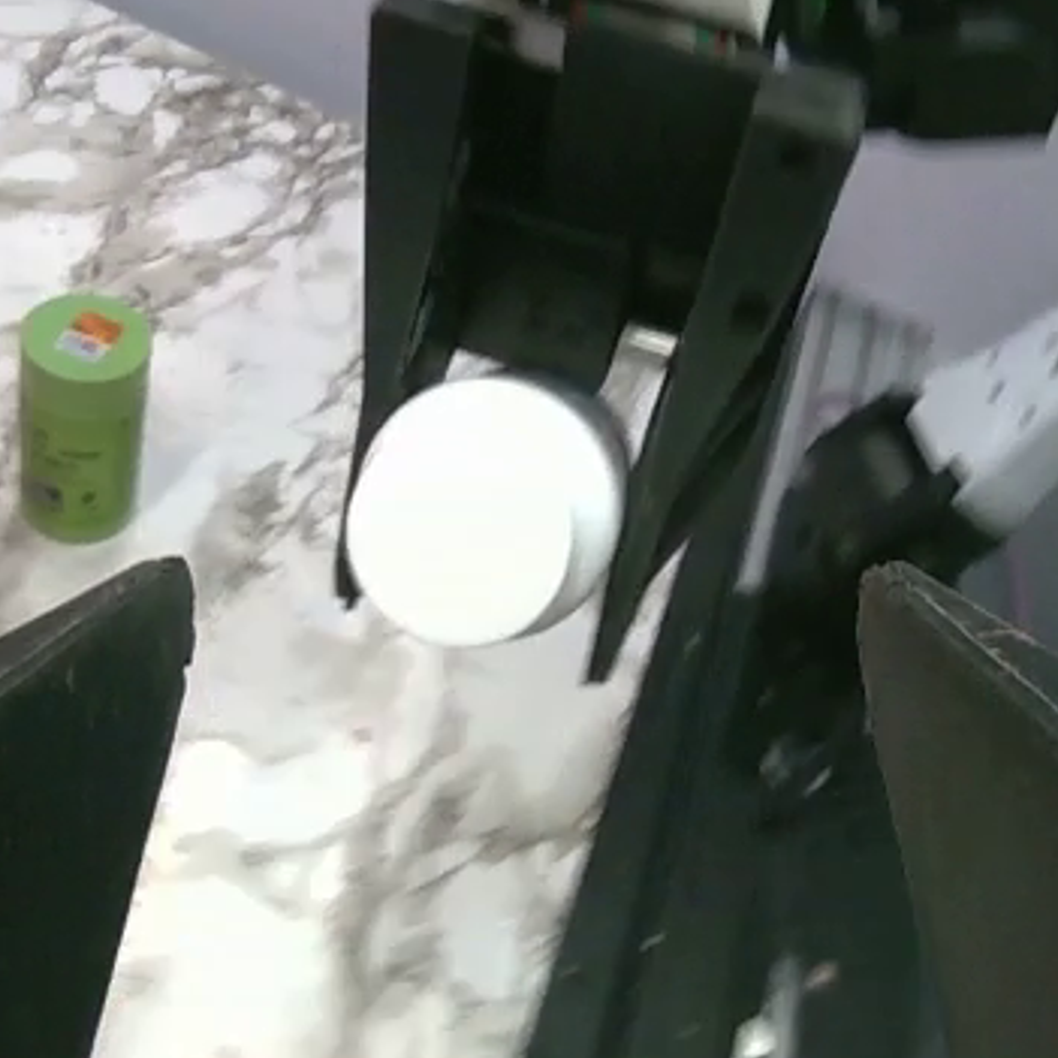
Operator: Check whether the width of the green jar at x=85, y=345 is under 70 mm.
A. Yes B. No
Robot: A
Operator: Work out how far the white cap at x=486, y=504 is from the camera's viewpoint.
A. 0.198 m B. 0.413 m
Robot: A
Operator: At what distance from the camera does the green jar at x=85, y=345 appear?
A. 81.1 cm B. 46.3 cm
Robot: B
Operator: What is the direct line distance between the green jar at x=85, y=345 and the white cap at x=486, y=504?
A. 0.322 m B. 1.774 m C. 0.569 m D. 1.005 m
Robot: A
